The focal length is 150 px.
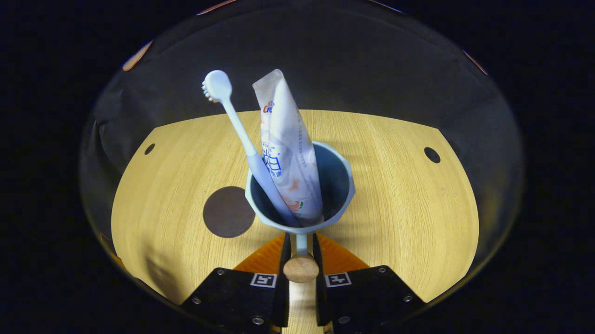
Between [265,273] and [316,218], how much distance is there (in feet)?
0.228

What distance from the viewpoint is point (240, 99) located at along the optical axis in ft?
1.062

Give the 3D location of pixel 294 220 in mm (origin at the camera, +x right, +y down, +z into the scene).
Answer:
(-3, 47, 120)

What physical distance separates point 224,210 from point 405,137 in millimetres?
430

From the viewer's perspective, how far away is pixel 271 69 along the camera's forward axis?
0.243 metres

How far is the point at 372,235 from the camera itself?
17.8 centimetres

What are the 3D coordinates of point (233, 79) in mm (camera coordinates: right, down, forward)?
(-151, -241, 261)

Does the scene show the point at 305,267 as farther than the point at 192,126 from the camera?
No

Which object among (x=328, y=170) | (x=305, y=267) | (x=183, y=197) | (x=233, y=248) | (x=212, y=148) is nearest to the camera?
(x=305, y=267)

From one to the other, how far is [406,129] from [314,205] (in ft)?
1.263

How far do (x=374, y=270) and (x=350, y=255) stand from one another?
0.090 ft

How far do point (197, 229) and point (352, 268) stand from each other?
22.8cm

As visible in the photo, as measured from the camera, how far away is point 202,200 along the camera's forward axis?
213 mm

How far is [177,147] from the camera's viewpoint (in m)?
0.293

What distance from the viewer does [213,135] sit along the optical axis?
1.004 feet

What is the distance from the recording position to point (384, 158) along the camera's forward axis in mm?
259

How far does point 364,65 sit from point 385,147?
0.206 m

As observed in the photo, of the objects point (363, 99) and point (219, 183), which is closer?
point (219, 183)

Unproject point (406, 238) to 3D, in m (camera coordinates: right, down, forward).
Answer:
(0.171, 0.121, 0.167)

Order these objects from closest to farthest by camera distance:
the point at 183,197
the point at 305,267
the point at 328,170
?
the point at 305,267 < the point at 328,170 < the point at 183,197

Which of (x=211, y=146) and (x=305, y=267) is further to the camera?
(x=211, y=146)

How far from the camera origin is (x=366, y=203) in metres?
0.208

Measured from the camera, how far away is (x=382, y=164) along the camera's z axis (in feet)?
0.819
